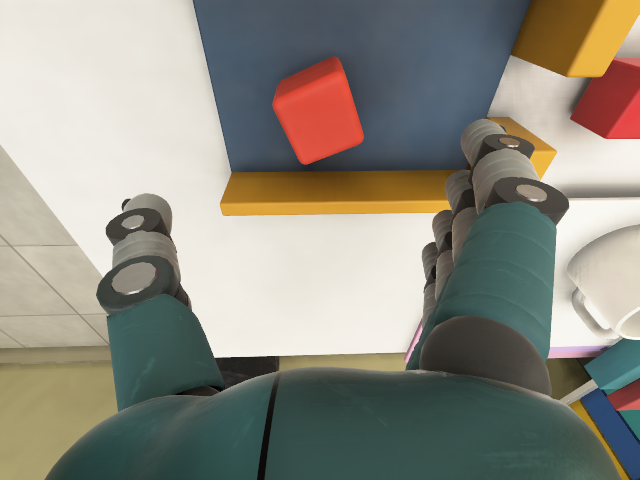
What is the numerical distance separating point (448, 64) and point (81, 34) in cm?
23.4

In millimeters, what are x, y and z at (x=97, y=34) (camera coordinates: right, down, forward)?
(-138, -128, 179)

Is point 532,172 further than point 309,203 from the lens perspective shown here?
No

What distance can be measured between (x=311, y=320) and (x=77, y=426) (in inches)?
79.83

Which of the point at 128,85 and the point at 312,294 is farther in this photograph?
the point at 312,294

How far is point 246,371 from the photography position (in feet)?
3.80

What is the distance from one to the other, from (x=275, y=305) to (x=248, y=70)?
0.898ft

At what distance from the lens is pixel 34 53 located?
0.607 feet

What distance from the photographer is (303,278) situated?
0.34 m

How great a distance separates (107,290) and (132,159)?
188mm

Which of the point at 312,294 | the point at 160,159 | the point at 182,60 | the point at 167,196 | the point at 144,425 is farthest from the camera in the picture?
the point at 312,294

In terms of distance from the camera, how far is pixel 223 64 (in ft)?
0.62

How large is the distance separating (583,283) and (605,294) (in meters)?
0.03

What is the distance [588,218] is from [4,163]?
5.274 ft

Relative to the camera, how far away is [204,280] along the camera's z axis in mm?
341

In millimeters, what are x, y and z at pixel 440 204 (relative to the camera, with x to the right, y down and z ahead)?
(89, -26, 214)

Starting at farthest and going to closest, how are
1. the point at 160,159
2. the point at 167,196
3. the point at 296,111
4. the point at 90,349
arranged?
the point at 90,349 → the point at 167,196 → the point at 160,159 → the point at 296,111

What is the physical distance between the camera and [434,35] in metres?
0.18

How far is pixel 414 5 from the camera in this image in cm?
17.1

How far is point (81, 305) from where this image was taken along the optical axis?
1.62 metres

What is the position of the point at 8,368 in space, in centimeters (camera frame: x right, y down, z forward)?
(-199.2, 82.2, 184.4)

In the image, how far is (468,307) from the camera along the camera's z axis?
0.166 ft

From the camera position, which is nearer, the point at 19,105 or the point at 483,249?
the point at 483,249
